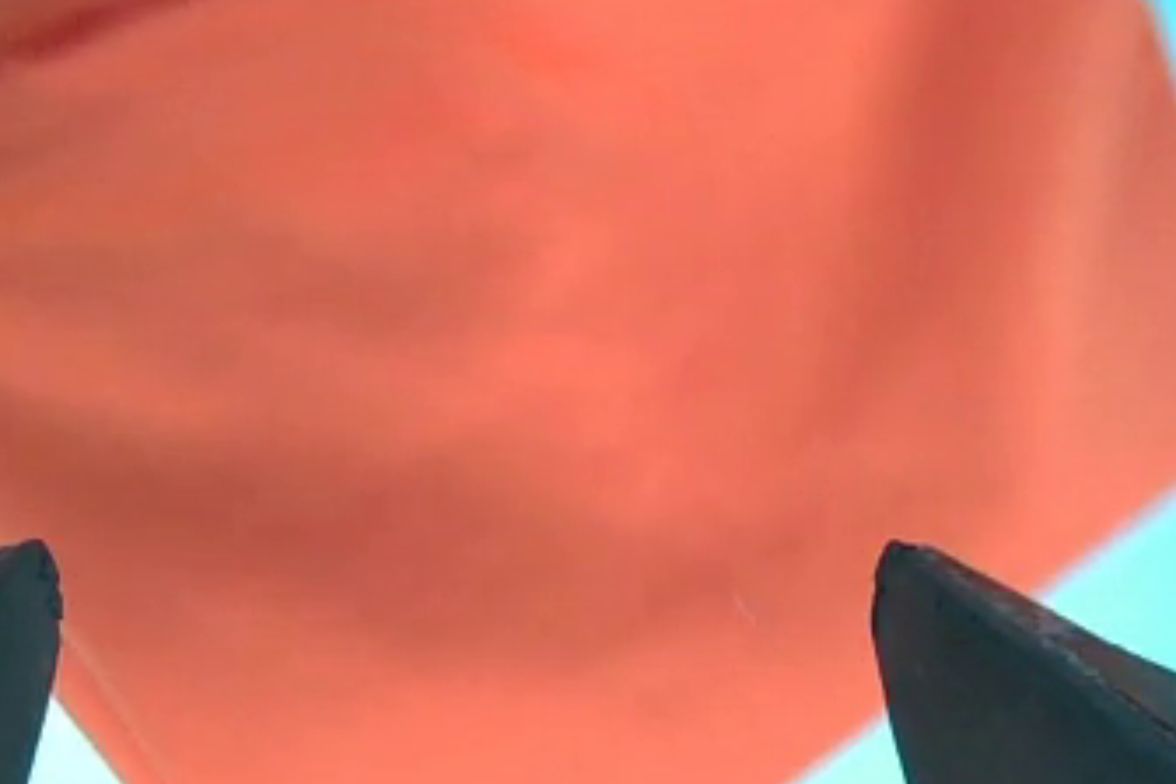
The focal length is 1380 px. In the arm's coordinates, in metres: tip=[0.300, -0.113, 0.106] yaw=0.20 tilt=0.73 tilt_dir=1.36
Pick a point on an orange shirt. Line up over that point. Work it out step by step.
Orange shirt: pixel (435, 113)
Going straight down, the gripper lands at: (277, 415)
Gap right in the picture ≈ 0.028 m
Gap up in the picture ≈ 0.051 m
Picture right, in the arm's axes = (cos(yaw), sin(yaw)) = (cos(0.20), sin(0.20)) = (0.980, 0.199)
Picture up, in the arm's axes = (-sin(yaw), cos(yaw)) = (-0.199, 0.980)
Move = gap right × picture right + gap up × picture up = 0.028 × (0.980, 0.199) + 0.051 × (-0.199, 0.980) = (0.017, 0.056) m
Target = tip + move = (0.300, -0.113) + (0.017, 0.056) = (0.317, -0.057) m
Length of the move = √(0.017² + 0.056²) = 0.059 m
Lined up to begin with (within 0.02 m)? 0.059 ≥ 0.02, so no
